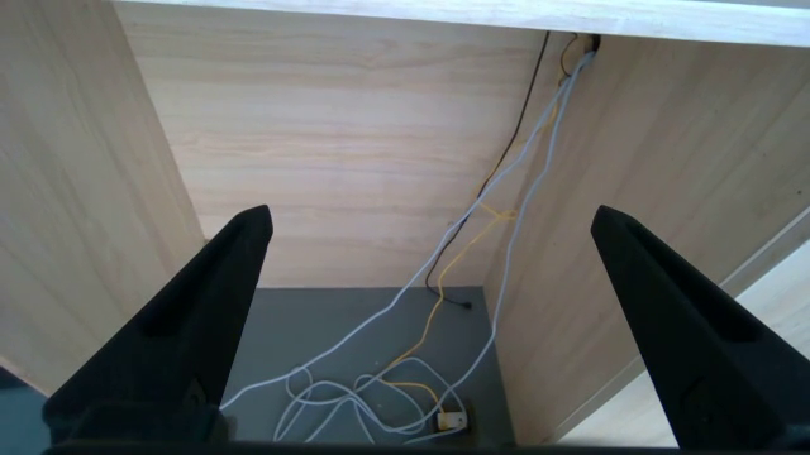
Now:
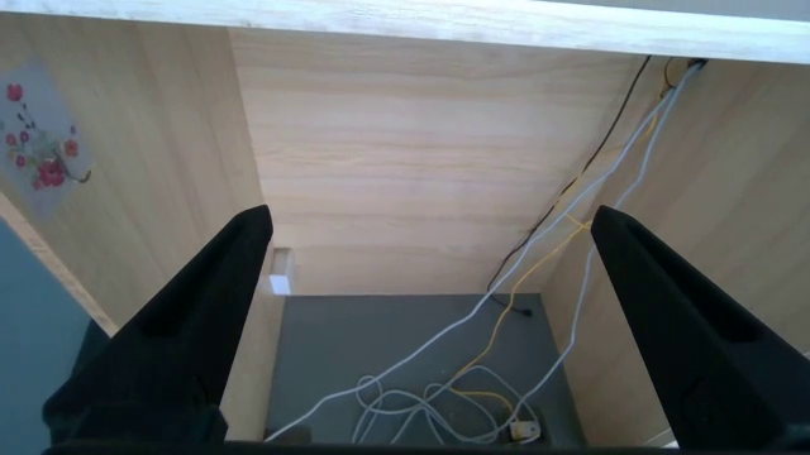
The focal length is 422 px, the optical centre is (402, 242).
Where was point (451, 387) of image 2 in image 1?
[381, 378]
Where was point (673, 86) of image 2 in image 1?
[569, 75]
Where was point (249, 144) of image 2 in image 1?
[159, 132]
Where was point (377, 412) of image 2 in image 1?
[305, 403]
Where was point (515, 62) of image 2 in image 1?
[412, 51]
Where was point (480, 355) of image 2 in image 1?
[415, 347]
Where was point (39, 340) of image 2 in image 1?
out of view
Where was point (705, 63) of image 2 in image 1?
[597, 51]
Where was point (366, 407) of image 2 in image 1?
[294, 398]
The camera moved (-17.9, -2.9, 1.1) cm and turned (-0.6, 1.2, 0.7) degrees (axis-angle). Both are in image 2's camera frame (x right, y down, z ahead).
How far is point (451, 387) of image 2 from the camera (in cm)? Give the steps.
Same point in image 1: (381, 378)
Lens distortion: small
Without the rotation = (381, 378) rotated by (0.6, -1.2, -0.7) degrees = (374, 374)
Parallax in x = 374 - 451 = -77 px
Pixels from centre = 374 - 402 = -28 px
Depth = (focal length × move right - pixels from centre × move ahead) / parallax = (422 × (-17.9) - (-28) × 1.1) / (-77) = (-7553.8 - (-30.8)) / (-77) = -7523 / (-77) = 97.7 cm
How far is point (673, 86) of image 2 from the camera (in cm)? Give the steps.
Same point in image 1: (569, 75)
Lens distortion: small
Without the rotation = (569, 75) rotated by (0.6, -1.2, -0.7) degrees = (557, 69)
Parallax in x = 557 - 673 = -116 px
Pixels from centre = 557 - 402 = 155 px
Depth = (focal length × move right - pixels from centre × move ahead) / parallax = (422 × (-17.9) - 155 × 1.1) / (-116) = (-7553.8 - 170.5) / (-116) = -7724.3 / (-116) = 66.6 cm
